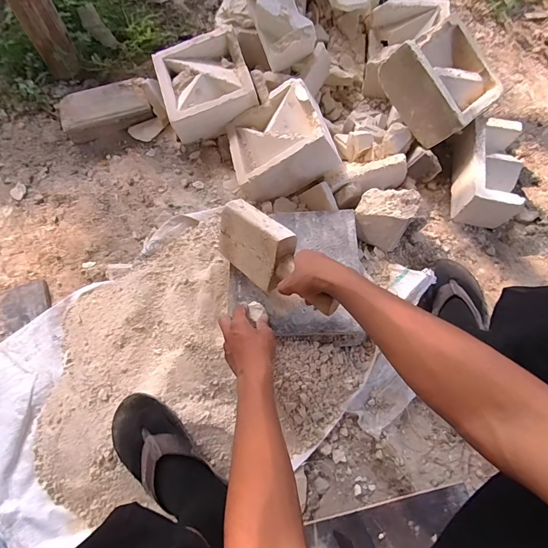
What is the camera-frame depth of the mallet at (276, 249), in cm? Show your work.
Edge pixels: (221, 212), (336, 309)
Physical span across the line of sight ~ 25.0 cm
Apparent span = sqrt((336 - 221)**2 + (309 - 212)**2) = 150 px
Focal length ~ 360 px
Depth = focal length * physical span / apparent span = 360 * 25.0 / 150 = 60.0 cm
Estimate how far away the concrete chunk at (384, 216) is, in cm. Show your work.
Edge pixels: (355, 209), (419, 209)
Physical span across the line of sight ~ 12.9 cm
Apparent span = 419 - 355 = 64 px
Depth = focal length * physical span / apparent span = 360 * 12.9 / 64 = 72.6 cm
